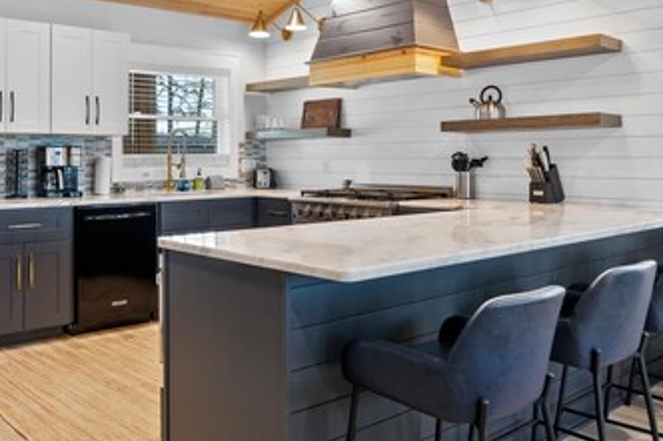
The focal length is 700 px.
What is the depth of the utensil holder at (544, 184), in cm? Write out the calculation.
Opposite edges: (552, 164), (552, 204)
Physical size ≈ 24.4 cm
Size in the image = 204 - 164 = 40 px
Depth = focal length × physical size / size in the image = 700 × 24.4 / 40 = 427.0 cm
